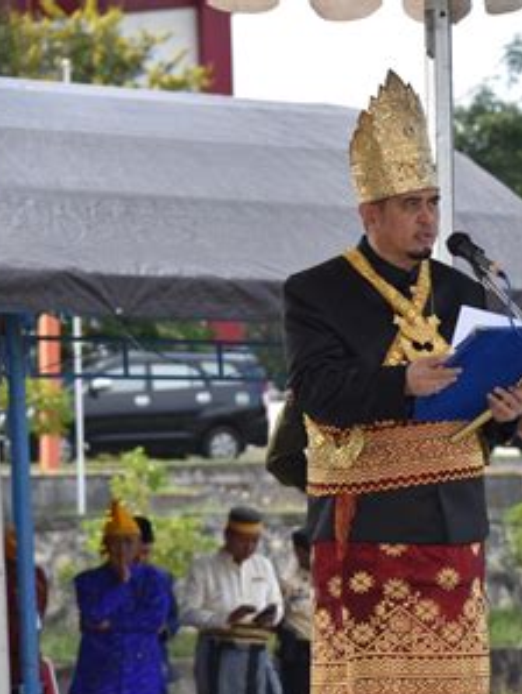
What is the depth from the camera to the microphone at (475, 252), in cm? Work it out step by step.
Edges: (456, 231), (501, 277)
Actual size parallel to the image plane ≈ 16.3 cm
Size in pixels = √((501 − 456)² + (277 − 231)²) = 64 px
Focal length ≈ 2740 px
Depth = focal length × actual size / size in pixels = 2740 × 16.3 / 64 = 697.8 cm
